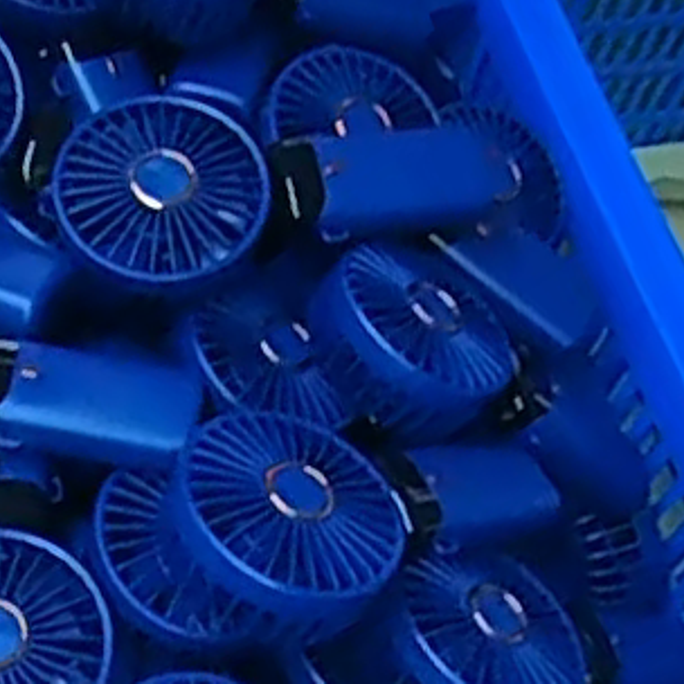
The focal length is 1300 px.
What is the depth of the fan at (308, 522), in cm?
51.3
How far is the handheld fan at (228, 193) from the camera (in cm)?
55.9
